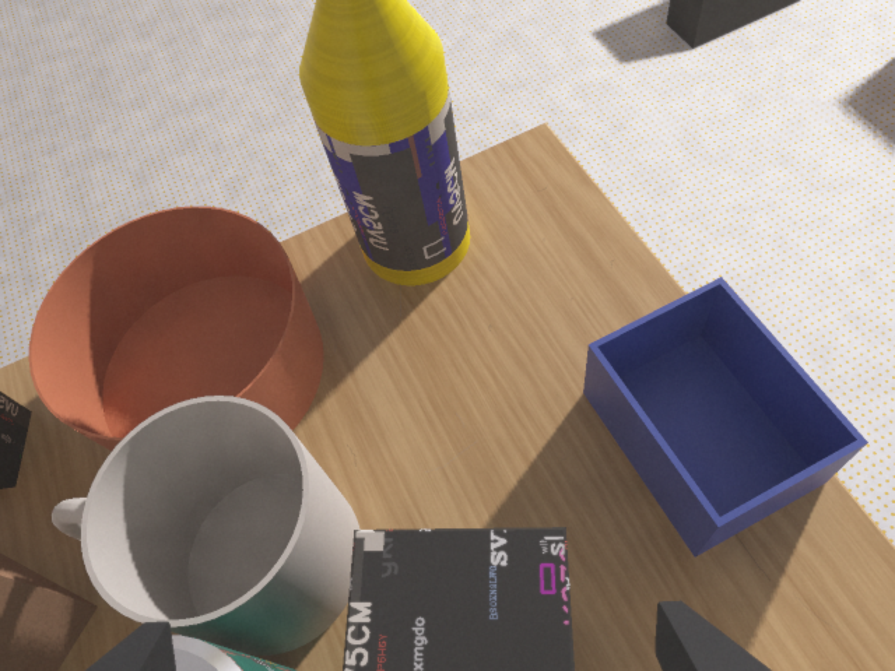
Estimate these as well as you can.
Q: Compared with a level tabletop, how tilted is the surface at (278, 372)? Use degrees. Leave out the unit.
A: 88
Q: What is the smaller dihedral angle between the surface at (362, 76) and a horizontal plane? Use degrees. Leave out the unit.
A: 62
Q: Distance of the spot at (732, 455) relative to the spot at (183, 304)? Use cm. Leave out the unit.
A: 31
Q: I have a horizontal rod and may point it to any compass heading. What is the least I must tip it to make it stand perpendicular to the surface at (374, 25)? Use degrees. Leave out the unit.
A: 28
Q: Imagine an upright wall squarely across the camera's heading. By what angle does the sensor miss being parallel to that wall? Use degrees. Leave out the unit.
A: 60
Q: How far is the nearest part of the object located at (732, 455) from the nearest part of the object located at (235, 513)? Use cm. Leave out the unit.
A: 13
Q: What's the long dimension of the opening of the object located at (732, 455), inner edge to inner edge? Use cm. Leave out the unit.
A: 9
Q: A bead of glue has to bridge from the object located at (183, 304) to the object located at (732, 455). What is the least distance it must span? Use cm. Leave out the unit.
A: 14
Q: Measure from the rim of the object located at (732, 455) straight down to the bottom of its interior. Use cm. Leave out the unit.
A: 5
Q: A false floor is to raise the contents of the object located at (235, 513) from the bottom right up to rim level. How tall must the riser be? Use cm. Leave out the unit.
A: 9
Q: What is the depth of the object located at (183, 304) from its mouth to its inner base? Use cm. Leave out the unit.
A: 6
